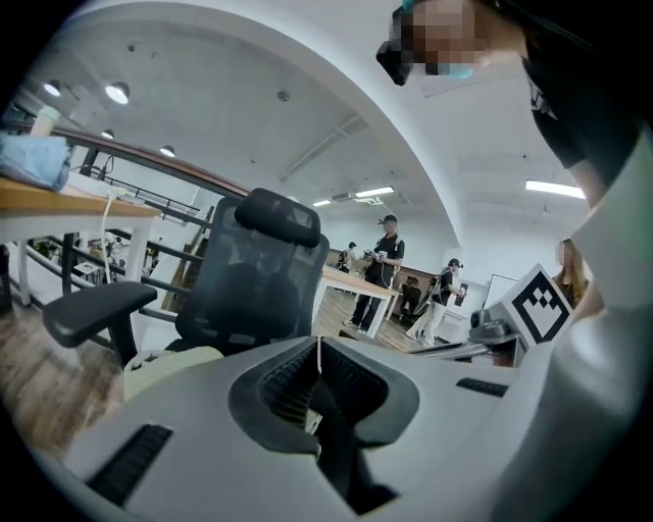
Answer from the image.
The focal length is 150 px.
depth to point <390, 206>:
4.4 meters
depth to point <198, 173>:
0.5 meters
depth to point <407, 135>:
1.1 meters
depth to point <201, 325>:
0.4 meters
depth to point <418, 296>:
3.0 meters
